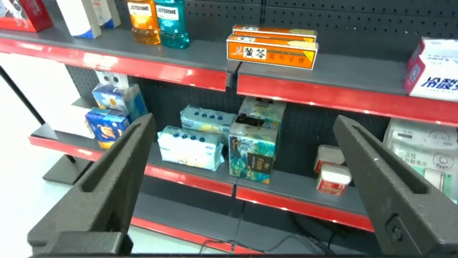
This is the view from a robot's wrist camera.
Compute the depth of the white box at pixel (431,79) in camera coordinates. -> Roughly 39.3cm
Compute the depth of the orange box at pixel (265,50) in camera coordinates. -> Roughly 49.0cm
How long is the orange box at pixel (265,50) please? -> Roughly 18.5cm
